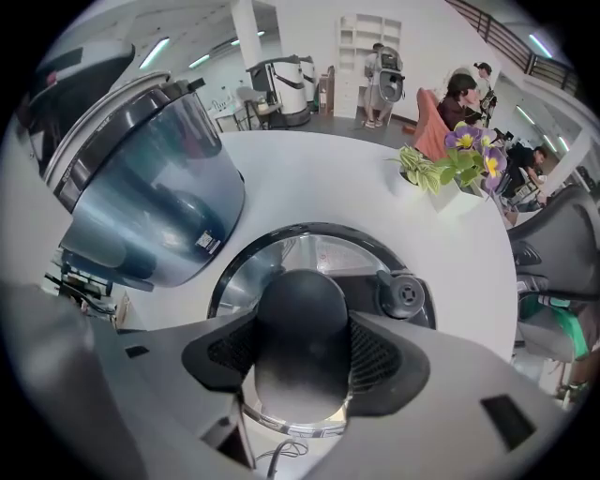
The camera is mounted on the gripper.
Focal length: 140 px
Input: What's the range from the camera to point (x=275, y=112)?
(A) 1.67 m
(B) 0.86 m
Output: A
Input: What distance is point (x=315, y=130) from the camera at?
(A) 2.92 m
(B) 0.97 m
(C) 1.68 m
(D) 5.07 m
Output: C
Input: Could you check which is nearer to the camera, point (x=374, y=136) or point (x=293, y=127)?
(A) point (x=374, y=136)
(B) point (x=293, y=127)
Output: A
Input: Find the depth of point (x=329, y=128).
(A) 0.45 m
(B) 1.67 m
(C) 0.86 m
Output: B
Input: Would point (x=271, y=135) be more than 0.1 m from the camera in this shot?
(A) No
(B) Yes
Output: B
